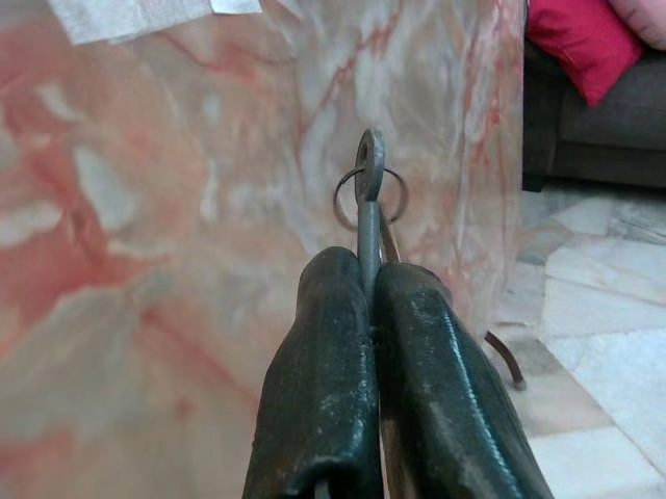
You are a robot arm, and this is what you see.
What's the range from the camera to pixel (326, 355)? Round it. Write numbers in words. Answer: six centimetres
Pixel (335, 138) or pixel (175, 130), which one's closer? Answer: pixel (175, 130)
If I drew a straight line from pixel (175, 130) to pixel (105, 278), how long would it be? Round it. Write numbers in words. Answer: seven centimetres
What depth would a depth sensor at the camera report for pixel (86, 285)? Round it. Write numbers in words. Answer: seventeen centimetres
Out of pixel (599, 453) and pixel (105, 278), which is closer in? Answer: pixel (105, 278)
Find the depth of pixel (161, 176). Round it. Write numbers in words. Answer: eighteen centimetres
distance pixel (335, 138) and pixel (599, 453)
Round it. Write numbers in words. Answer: eighty-six centimetres
